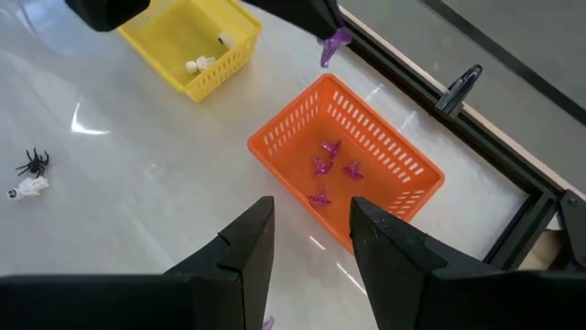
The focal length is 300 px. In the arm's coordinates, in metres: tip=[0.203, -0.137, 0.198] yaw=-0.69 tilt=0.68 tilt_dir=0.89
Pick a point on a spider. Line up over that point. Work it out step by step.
Spider: at (35, 166)
Where the gripper would land: (303, 246)
Gap right in the image ≈ -0.287 m
Gap up in the image ≈ 0.079 m
Image right, in the arm's axes = (cos(yaw), sin(yaw)) = (cos(-0.69), sin(-0.69)) = (0.771, -0.637)
Image up, in the arm's axes = (-sin(yaw), cos(yaw)) = (0.637, 0.771)
Move = gap right × image right + gap up × image up = -0.287 × (0.771, -0.637) + 0.079 × (0.637, 0.771) = (-0.171, 0.244) m
New position = tip + move = (0.203, -0.137) + (-0.171, 0.244) = (0.032, 0.107) m
Length of the move = √((-0.171)² + 0.244²) = 0.298 m
Lined up to begin with (within 0.02 m)? 0.298 ≥ 0.02, so no
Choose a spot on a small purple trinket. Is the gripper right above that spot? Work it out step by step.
Small purple trinket: at (341, 39)
Where the gripper would land: (303, 246)
Gap right in the image ≈ 0.017 m
Gap up in the image ≈ 0.108 m
Image right, in the arm's axes = (cos(yaw), sin(yaw)) = (cos(-0.69), sin(-0.69)) = (0.771, -0.637)
Image up, in the arm's axes = (-sin(yaw), cos(yaw)) = (0.637, 0.771)
Move = gap right × image right + gap up × image up = 0.017 × (0.771, -0.637) + 0.108 × (0.637, 0.771) = (0.082, 0.072) m
New position = tip + move = (0.203, -0.137) + (0.082, 0.072) = (0.285, -0.065) m
Length of the move = √(0.082² + 0.072²) = 0.109 m
Lined up (within 0.02 m)? 0.109 ≥ 0.02, so no
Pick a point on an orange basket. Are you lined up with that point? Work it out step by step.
Orange basket: at (328, 115)
Where the gripper would land: (303, 246)
Gap right in the image ≈ 0.028 m
Gap up in the image ≈ 0.142 m
Image right, in the arm's axes = (cos(yaw), sin(yaw)) = (cos(-0.69), sin(-0.69)) = (0.771, -0.637)
Image up, in the arm's axes = (-sin(yaw), cos(yaw)) = (0.637, 0.771)
Move = gap right × image right + gap up × image up = 0.028 × (0.771, -0.637) + 0.142 × (0.637, 0.771) = (0.112, 0.092) m
New position = tip + move = (0.203, -0.137) + (0.112, 0.092) = (0.315, -0.045) m
Length of the move = √(0.112² + 0.092²) = 0.145 m
Lined up (within 0.02 m)? 0.145 ≥ 0.02, so no
